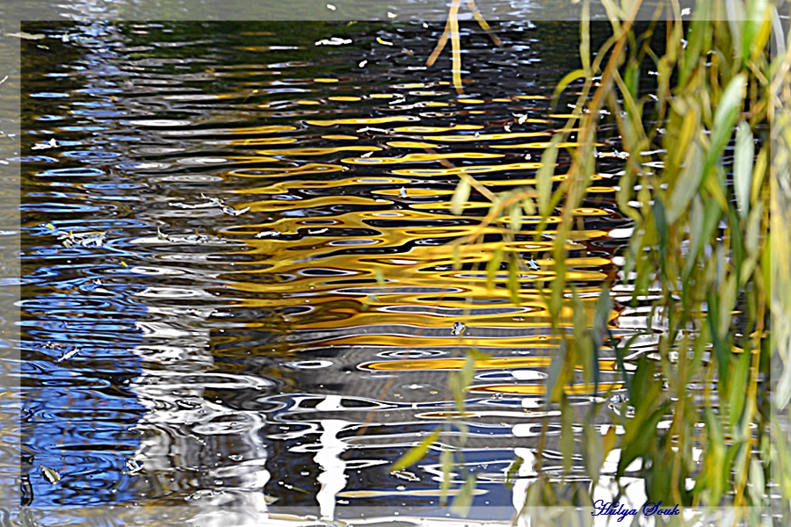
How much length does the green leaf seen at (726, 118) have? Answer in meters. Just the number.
0.092

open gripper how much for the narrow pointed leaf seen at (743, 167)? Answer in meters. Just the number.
0.016

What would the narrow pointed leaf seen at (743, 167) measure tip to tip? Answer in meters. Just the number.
0.083

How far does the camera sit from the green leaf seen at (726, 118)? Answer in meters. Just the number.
0.665

